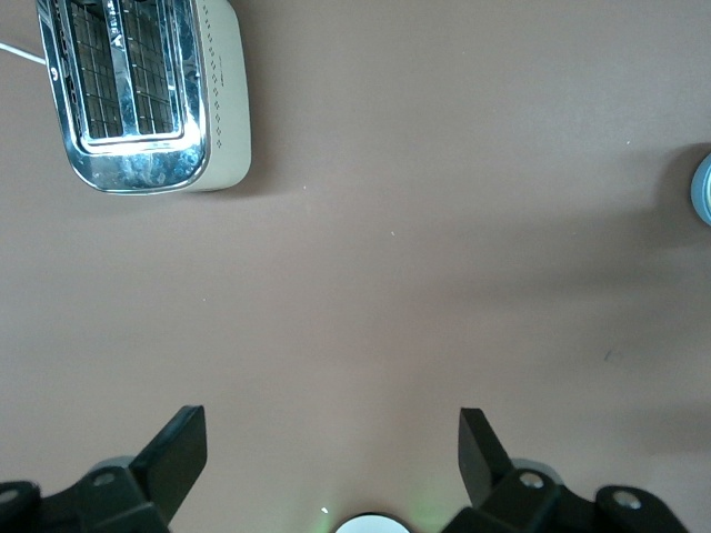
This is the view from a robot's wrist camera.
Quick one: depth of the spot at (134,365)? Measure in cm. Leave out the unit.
67.2
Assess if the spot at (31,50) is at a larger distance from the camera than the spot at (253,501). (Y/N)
N.
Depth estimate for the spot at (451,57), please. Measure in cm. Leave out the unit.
56.2
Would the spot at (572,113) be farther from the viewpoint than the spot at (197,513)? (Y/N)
N.
